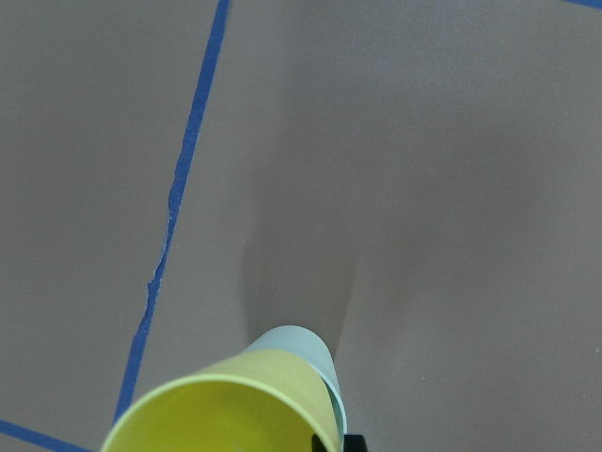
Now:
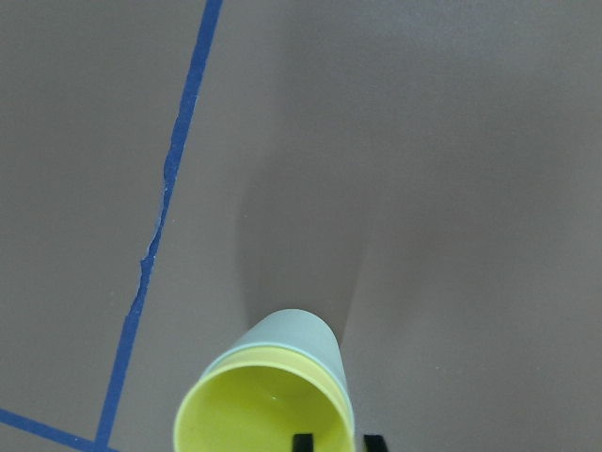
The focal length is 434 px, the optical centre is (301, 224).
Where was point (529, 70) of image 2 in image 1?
[495, 105]
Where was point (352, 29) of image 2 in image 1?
[336, 72]
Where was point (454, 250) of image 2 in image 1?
[435, 268]
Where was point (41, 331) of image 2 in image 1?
[56, 351]
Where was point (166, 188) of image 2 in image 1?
[170, 217]
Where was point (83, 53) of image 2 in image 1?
[95, 96]
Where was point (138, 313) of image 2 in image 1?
[146, 332]
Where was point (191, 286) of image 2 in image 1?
[194, 306]
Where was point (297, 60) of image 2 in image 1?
[288, 100]
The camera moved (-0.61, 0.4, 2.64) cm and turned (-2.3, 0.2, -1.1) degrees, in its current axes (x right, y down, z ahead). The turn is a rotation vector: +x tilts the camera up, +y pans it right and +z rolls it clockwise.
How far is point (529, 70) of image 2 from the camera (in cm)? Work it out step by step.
Match in image 1: (495, 105)
Lens distortion: small
With the camera's turn undone = (495, 105) rotated by (2.3, -0.2, 1.1) degrees = (498, 90)
Parallax in x = 498 − 529 = -31 px
Pixels from centre = 498 − 301 = 197 px
Depth = (focal length × move right − pixels from centre × move ahead) ÷ parallax = (434 × (-0.61) − 197 × 2.64) ÷ (-31) = (-264.74 − 520.08) ÷ (-31) = -784.82 ÷ (-31) = 25.3 cm
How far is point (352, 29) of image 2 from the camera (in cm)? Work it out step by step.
Match in image 1: (336, 72)
Lens distortion: small
With the camera's turn undone = (336, 72) rotated by (2.3, -0.2, 1.1) degrees = (338, 53)
Parallax in y = 53 − 29 = 24 px
Pixels from centre = 53 − 224 = -171 px
Depth = (focal length × move down − pixels from centre × move ahead) ÷ parallax = (434 × 0.4 − (-171) × 2.64) ÷ 24 = (173.6 − (-451.44)) ÷ 24 = 625.04 ÷ 24 = 26.0 cm
